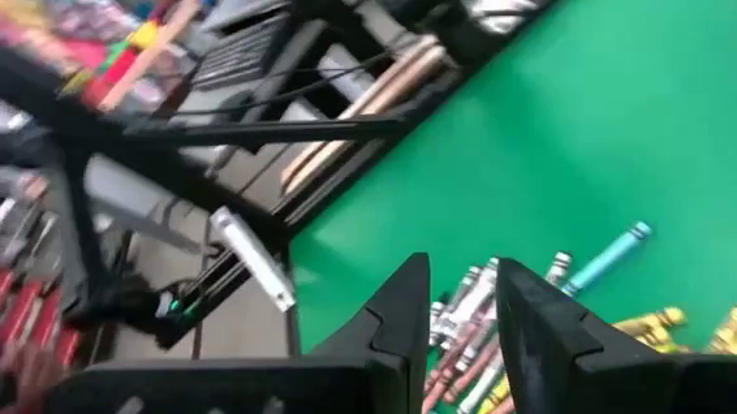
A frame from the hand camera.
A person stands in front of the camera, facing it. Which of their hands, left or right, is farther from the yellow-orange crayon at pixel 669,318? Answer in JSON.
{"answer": "right"}

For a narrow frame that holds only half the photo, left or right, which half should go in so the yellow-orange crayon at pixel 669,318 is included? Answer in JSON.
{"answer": "right"}

